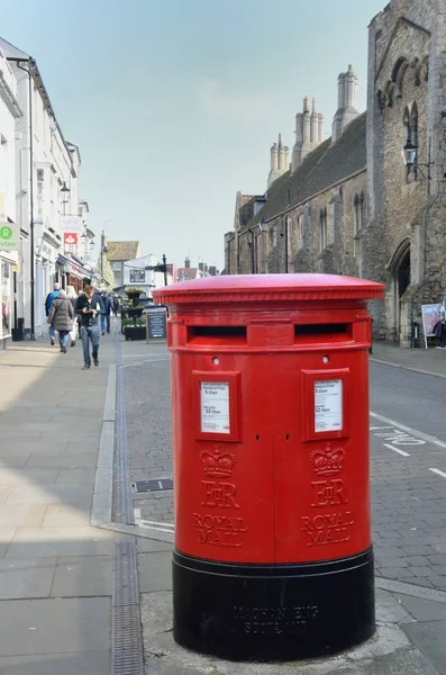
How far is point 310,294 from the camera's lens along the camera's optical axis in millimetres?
2939

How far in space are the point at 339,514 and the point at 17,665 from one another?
155 cm

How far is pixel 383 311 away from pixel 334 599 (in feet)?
85.6

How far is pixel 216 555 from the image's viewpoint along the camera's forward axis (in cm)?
307

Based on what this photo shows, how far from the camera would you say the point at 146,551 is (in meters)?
4.46

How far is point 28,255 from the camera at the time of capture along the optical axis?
978 inches

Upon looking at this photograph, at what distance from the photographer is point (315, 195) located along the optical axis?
142 feet

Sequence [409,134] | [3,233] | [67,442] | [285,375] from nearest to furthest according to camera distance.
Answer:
[285,375] → [67,442] → [3,233] → [409,134]

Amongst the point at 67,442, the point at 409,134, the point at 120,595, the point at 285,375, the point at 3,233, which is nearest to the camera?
the point at 285,375

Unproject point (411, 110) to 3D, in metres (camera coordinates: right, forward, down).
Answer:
(7.20, 26.69, -8.64)

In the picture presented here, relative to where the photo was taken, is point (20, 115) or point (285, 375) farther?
point (20, 115)

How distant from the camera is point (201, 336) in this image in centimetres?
309

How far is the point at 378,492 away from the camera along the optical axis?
5984 mm

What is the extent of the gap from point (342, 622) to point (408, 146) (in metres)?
21.6

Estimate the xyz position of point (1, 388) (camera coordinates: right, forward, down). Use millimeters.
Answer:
(-3858, 12195, 891)

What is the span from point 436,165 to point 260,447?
75.2 feet

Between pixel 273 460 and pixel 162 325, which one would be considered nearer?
pixel 273 460

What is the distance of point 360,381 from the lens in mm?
3135

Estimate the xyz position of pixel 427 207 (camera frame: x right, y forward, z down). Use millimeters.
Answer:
(6977, 23875, -4428)

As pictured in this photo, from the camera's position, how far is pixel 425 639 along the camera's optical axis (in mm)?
3248

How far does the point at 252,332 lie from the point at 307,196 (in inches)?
1755

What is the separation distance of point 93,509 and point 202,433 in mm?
2668
